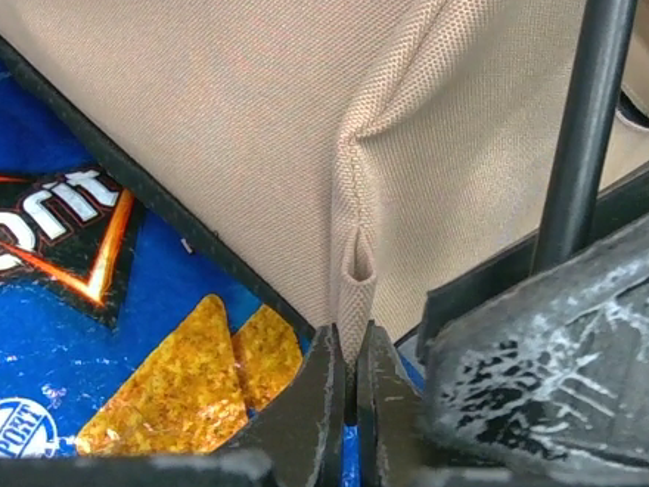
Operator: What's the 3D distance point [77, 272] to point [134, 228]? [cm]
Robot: Close to 3.0 centimeters.
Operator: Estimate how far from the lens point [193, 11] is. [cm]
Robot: It's roughly 16.6 centimeters from the lens.
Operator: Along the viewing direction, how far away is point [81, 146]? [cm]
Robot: Somewhere near 29.0 centimeters.
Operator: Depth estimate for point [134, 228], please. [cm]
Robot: 26.4 centimeters from the camera.
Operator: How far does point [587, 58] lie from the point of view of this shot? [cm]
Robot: 7.9 centimeters, roughly.
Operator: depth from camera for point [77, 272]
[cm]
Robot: Close to 24.6 centimeters.
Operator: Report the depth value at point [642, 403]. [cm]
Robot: Point [642, 403] sits about 6.7 centimeters away.
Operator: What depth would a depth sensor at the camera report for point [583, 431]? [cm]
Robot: Its depth is about 6.9 centimeters.
